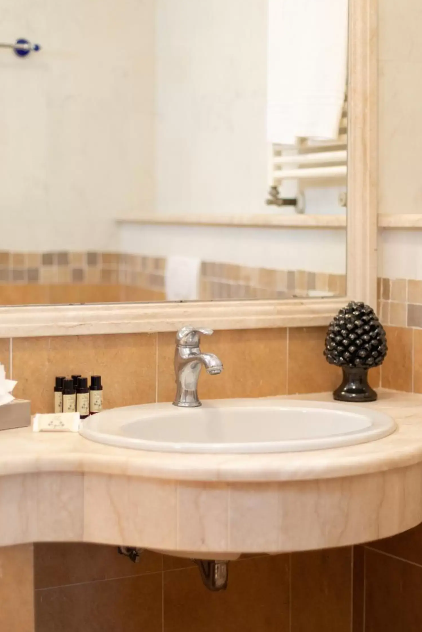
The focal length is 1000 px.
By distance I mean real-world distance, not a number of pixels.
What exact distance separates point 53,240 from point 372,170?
68cm

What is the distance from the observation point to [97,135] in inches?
66.1

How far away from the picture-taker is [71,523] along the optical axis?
54.7 inches

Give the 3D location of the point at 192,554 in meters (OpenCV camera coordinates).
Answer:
(-0.03, 0.34, 1.43)

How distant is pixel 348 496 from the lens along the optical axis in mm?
1385

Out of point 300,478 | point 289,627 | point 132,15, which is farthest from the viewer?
point 289,627

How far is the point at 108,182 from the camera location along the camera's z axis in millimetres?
1694

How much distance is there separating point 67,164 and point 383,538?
797 mm

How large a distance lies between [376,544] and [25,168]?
1009 mm

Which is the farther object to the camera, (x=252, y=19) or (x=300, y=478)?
(x=252, y=19)

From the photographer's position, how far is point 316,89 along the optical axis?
192 cm

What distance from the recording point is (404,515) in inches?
57.4

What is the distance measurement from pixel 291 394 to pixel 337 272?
257mm

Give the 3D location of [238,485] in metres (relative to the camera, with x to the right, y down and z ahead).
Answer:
(0.04, 0.23, 1.34)

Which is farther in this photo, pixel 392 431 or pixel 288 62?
pixel 288 62

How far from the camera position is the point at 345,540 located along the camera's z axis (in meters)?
1.39

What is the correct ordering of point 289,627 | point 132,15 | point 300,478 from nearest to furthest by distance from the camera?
point 300,478
point 132,15
point 289,627

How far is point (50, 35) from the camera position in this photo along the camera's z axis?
1.62 metres

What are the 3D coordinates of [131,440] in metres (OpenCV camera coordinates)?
(-0.11, 0.18, 1.42)

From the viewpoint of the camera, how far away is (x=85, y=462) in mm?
1371

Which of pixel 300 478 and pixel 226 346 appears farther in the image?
pixel 226 346

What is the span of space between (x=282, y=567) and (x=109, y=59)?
40.4 inches

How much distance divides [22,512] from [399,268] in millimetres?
943
